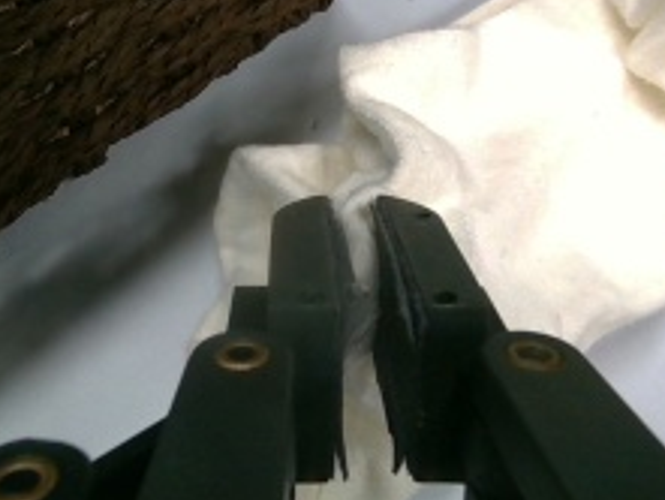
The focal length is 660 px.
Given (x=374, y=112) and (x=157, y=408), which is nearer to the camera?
(x=374, y=112)

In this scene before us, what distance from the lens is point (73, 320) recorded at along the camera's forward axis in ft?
0.453

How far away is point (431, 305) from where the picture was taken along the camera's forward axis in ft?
0.246

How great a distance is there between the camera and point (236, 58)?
0.158m

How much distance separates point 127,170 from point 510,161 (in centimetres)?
8.6

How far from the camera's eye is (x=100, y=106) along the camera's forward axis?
13.3 cm

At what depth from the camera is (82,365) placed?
0.446ft

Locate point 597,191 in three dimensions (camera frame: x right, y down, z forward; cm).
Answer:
(5.3, -1.2, 13.4)

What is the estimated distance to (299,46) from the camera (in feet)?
0.563

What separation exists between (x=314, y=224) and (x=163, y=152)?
7.4 cm

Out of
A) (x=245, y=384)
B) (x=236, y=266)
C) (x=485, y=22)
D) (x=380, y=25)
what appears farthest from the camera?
(x=380, y=25)

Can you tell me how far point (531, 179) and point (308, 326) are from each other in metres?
0.071

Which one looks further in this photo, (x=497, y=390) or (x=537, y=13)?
(x=537, y=13)

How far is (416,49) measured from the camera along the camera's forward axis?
0.124 m

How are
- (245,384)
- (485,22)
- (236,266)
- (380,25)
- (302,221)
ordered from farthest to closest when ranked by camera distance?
(380,25)
(485,22)
(236,266)
(302,221)
(245,384)

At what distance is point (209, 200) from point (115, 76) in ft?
0.120

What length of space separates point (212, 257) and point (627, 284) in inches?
3.38

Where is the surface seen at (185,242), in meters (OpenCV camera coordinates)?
(-0.034, -0.002, 0.149)

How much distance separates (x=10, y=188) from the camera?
0.128 metres

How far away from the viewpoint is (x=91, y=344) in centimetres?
13.8

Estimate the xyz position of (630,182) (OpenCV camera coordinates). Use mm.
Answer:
(61, -14, 137)

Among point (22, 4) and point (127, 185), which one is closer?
point (22, 4)

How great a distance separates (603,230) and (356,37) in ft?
0.278
